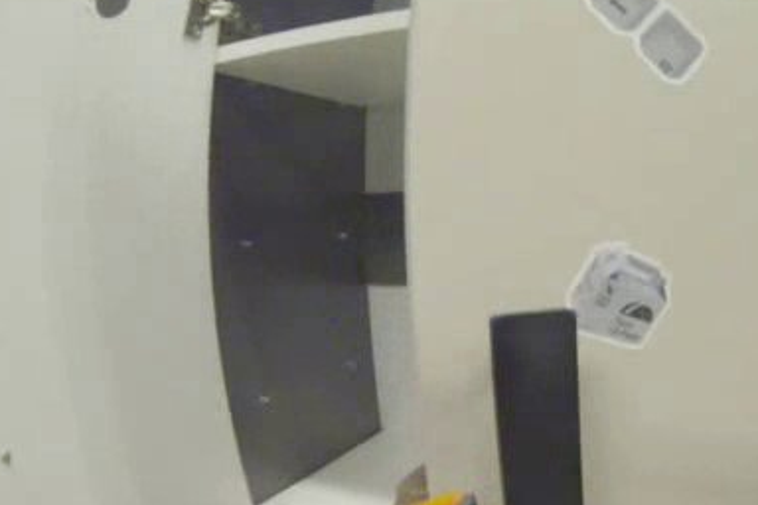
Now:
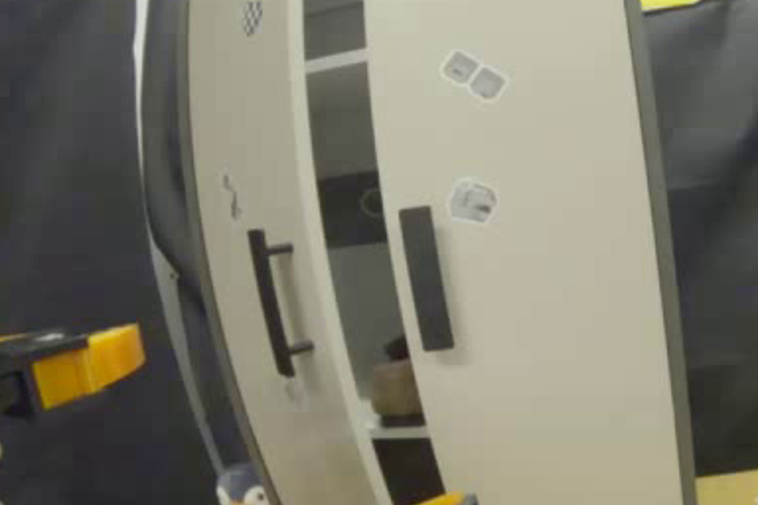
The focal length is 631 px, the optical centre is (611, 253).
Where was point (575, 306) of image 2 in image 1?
[731, 463]
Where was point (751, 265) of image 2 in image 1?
out of view
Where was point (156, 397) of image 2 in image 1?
hidden
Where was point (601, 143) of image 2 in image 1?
out of view
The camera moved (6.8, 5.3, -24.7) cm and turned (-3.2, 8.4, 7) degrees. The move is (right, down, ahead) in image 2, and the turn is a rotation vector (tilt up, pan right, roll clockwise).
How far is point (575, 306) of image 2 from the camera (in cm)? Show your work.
Same point in image 1: (731, 463)
Lens distortion: too large to triangulate
Depth ≈ 60.0 cm
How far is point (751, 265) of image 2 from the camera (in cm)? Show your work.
Same point in image 1: out of view, so can't triangulate
Depth ≈ 116.6 cm
